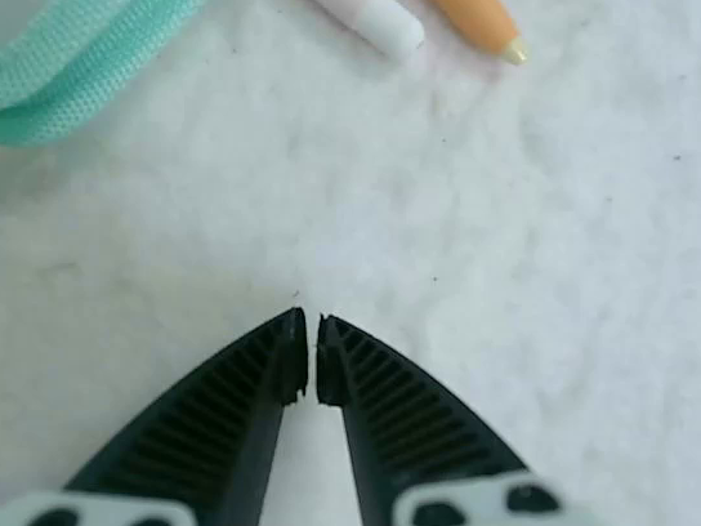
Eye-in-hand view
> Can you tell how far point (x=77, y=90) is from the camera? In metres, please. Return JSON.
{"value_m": 0.098}
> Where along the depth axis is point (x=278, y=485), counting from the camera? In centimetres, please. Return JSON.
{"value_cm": 14.0}
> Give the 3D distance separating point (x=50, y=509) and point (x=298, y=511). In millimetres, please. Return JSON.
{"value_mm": 76}
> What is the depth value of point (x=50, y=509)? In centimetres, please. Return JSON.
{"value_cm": 7.5}
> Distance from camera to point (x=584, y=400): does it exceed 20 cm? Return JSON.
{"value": false}
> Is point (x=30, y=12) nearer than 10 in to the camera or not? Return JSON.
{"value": true}
